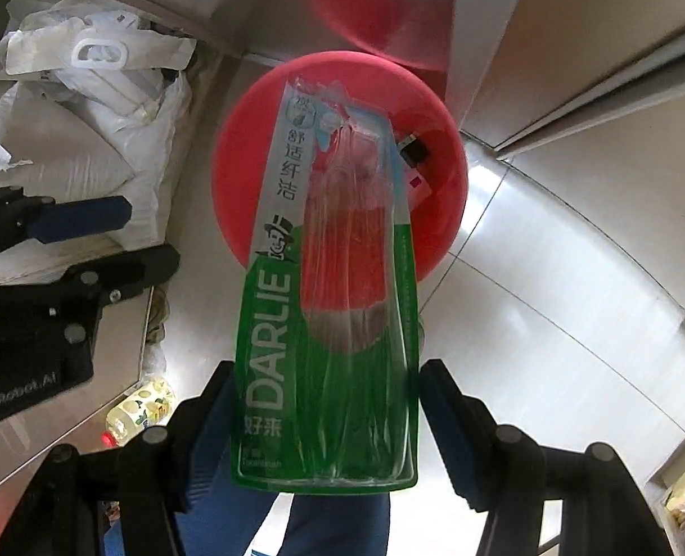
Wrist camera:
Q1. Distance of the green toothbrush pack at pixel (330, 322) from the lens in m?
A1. 0.114

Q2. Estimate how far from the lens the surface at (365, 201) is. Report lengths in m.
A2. 0.134

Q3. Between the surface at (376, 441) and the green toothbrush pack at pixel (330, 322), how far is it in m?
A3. 0.042

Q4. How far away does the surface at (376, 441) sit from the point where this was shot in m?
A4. 0.101

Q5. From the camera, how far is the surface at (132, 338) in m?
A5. 0.554

